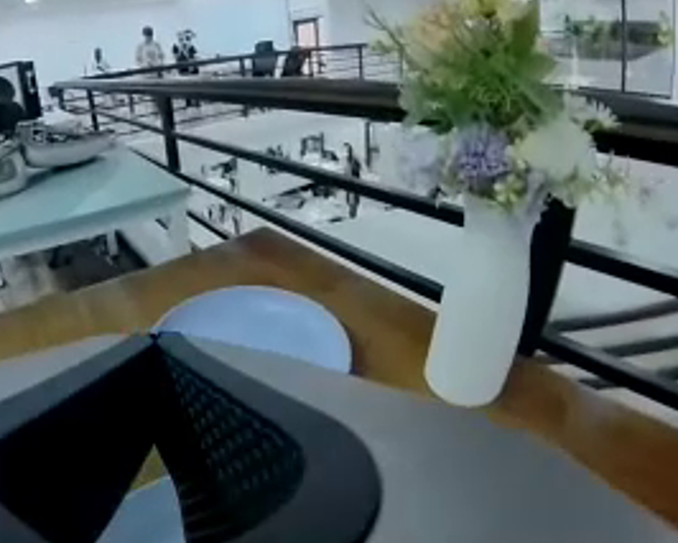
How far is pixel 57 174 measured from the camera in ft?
3.44

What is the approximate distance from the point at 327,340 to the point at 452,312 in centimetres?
15.9

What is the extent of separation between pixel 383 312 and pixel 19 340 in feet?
1.80

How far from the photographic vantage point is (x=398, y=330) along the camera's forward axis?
58.8 centimetres

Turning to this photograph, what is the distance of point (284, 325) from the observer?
0.56 meters

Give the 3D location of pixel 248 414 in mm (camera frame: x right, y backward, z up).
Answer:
(-16, -78, -29)

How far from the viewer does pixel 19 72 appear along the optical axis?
1.70 metres

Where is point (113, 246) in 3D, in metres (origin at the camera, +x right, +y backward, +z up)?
(-1.276, -1.989, 0.090)

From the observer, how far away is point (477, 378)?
46.2 centimetres

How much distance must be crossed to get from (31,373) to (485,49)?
33.8 centimetres

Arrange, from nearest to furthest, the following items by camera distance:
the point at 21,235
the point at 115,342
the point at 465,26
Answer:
the point at 115,342 < the point at 465,26 < the point at 21,235

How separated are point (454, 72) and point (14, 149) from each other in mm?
1231

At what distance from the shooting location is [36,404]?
0.198ft

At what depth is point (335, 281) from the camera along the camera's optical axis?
26.89 inches

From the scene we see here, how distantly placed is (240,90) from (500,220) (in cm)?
89.0

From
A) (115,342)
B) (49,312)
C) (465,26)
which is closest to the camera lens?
(115,342)

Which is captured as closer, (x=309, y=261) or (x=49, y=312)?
(x=49, y=312)

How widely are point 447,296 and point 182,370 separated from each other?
15.51 inches

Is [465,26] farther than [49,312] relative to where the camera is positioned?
No

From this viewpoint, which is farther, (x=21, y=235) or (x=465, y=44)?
(x=21, y=235)

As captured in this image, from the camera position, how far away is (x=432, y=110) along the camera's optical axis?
34.4 centimetres

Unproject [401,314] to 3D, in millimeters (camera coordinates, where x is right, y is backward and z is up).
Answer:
(91, -617, -63)

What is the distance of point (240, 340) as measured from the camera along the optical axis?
0.53 metres
